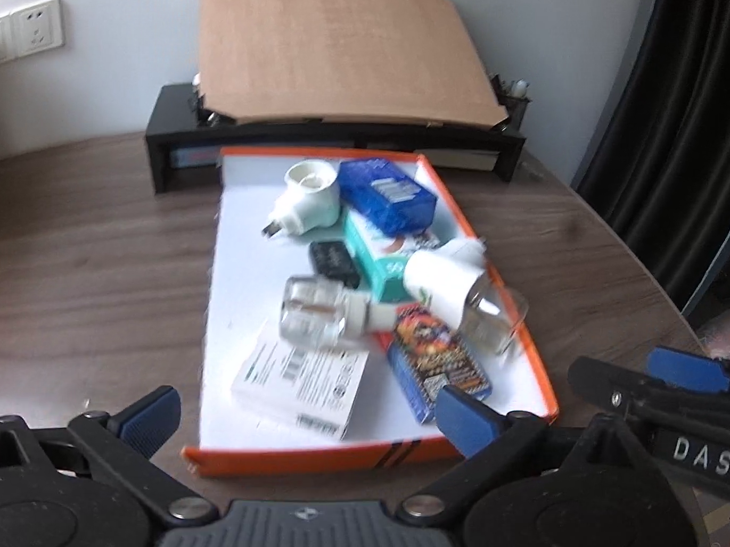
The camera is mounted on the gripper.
[request] The blue case located at <400, 208> is how far from the camera (inches)?
[reply] 12.8 in
[request] Can you tell me which is farther away, the teal carton located at <383, 256> or the bottle located at <324, 313>?
[reply] the teal carton
[request] From this photo, how wide is the bottle located at <324, 313> (inches)?
[reply] 1.6 in
[request] How long do you think the bottle located at <324, 313> is (inches)?
[reply] 2.9 in
